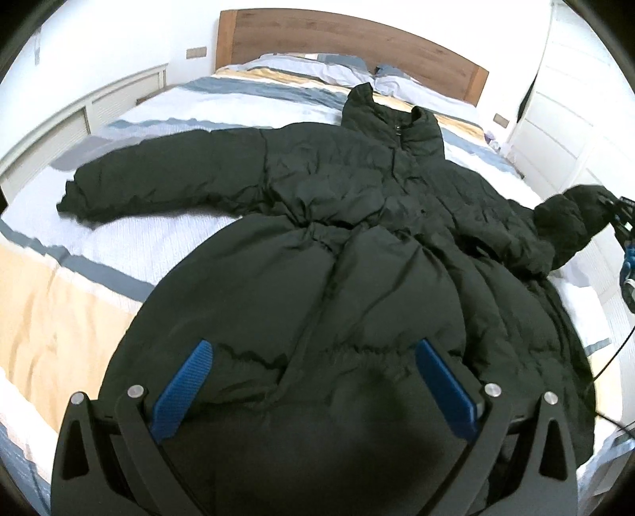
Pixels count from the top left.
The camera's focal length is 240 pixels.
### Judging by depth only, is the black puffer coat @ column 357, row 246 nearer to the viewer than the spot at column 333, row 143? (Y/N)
Y

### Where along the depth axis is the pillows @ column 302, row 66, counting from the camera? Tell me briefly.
Maybe 0.980 m.

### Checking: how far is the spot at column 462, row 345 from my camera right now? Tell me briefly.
0.137 m from the camera.

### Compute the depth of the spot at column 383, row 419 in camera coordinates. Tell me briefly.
Approximately 0.101 m.

